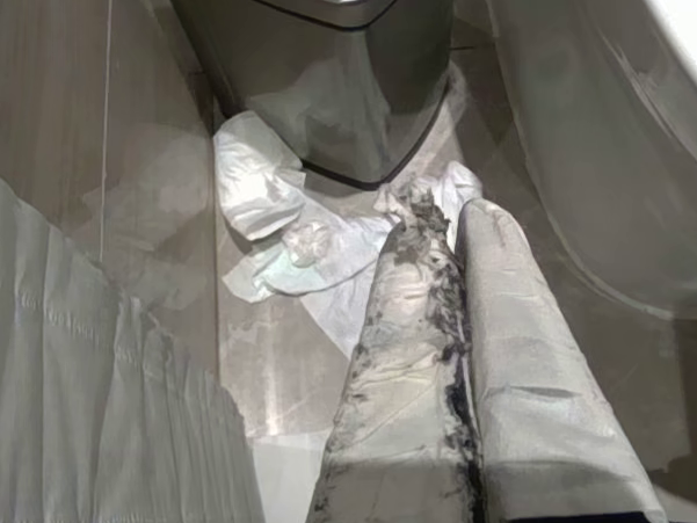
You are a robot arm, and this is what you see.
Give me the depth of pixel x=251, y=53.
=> About 634 mm from the camera.
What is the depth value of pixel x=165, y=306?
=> Roughly 580 mm.
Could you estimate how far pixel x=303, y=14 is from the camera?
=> Approximately 541 mm.
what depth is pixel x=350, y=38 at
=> It's 543 mm away.
